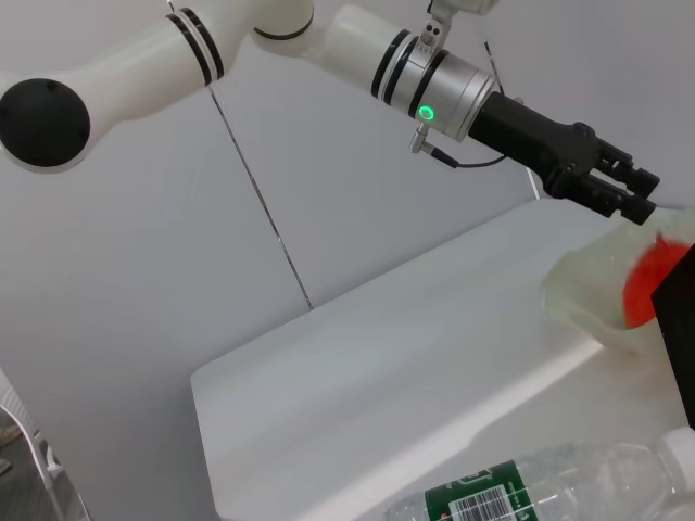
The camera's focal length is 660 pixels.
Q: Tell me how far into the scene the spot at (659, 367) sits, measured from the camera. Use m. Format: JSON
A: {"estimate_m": 0.506}
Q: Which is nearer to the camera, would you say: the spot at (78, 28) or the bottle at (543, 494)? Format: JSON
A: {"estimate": "bottle at (543, 494)"}
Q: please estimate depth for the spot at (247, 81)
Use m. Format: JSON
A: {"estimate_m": 0.918}
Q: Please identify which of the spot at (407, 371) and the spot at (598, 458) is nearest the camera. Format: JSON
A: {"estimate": "spot at (598, 458)"}
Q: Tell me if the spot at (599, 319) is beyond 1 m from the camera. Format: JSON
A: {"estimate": false}
